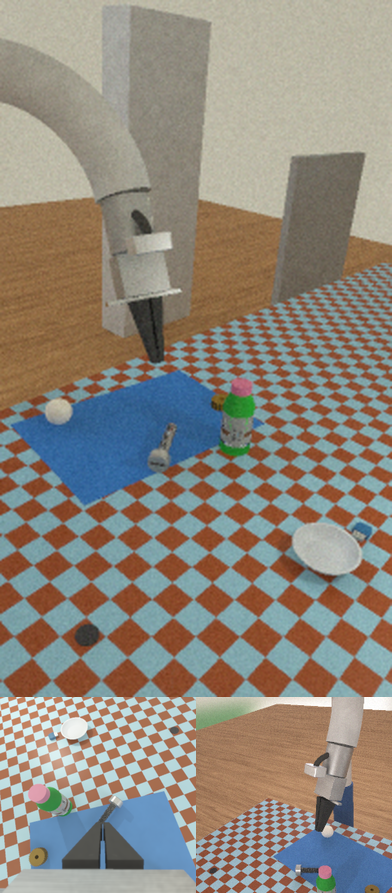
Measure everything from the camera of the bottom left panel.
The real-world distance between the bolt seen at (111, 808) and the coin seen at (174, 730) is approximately 28.1 cm.
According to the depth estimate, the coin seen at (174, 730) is 33.2 cm from the camera.
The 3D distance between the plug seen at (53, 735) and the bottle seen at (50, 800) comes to 24.3 cm.
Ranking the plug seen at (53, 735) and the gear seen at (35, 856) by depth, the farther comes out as the plug.
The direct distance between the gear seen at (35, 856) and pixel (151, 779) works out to 31.3 cm.
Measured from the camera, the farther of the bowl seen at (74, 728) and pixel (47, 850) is the bowl seen at (74, 728).
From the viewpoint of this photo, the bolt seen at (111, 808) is 26.6 cm away.
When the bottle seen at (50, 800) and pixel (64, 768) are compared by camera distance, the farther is pixel (64, 768).
